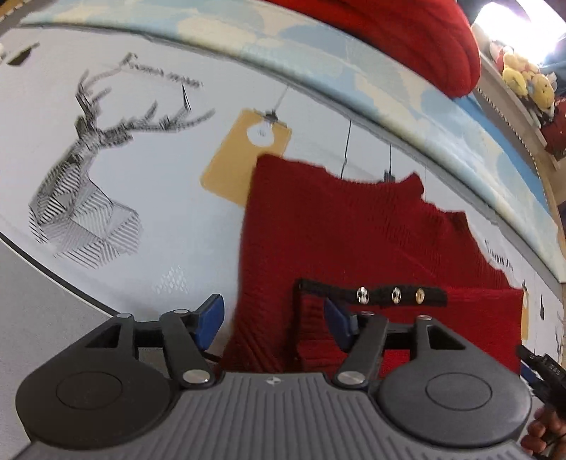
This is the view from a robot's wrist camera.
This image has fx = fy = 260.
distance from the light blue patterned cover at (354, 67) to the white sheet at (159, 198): 39 cm.
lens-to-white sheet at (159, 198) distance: 20 cm.
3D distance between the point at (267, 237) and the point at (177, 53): 28 cm.
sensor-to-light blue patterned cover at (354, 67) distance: 37 cm.
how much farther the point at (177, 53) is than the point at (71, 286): 11 cm.
